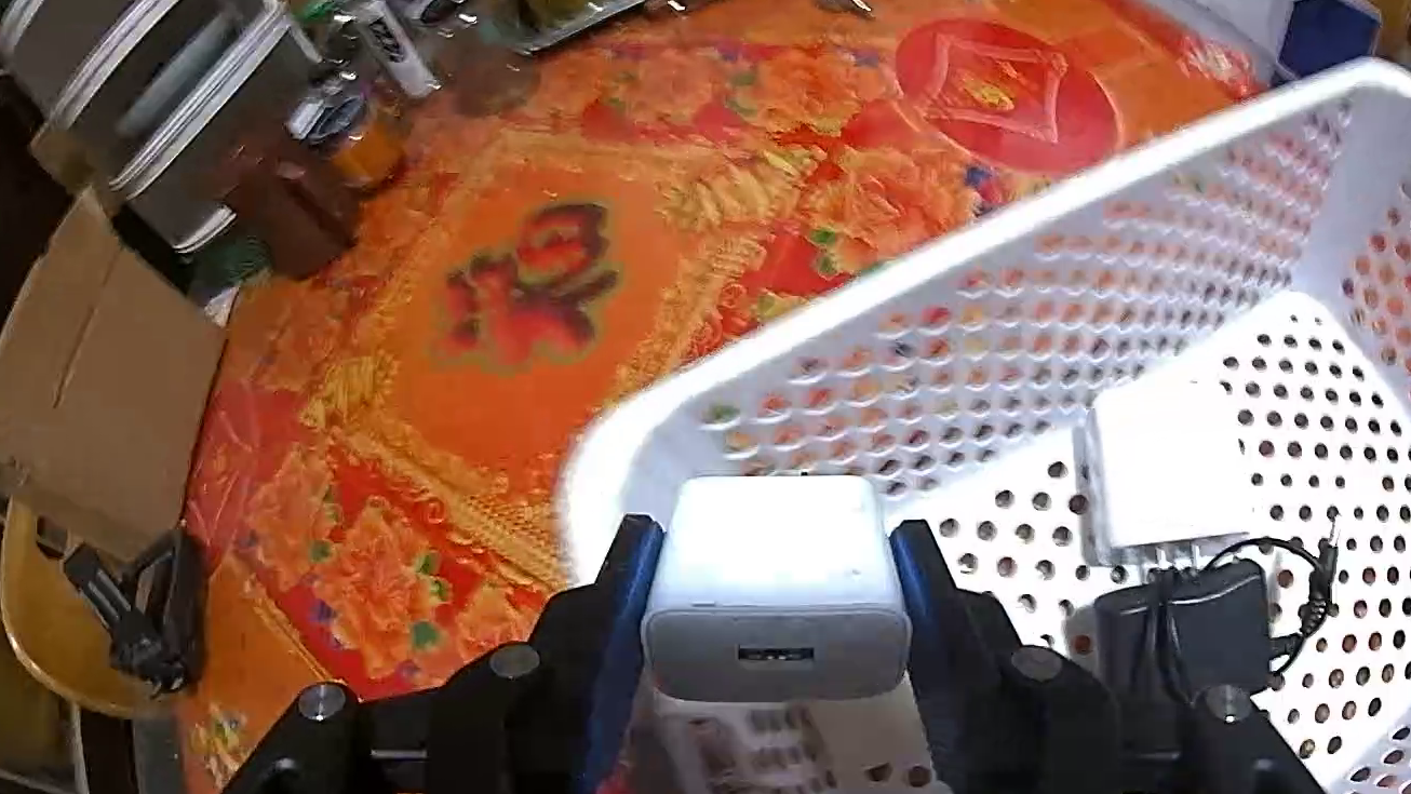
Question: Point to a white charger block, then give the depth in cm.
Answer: (776, 586), 9.6 centimetres

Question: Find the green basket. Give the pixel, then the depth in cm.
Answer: Not in the image

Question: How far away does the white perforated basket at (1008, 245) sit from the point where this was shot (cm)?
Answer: 15.2 centimetres

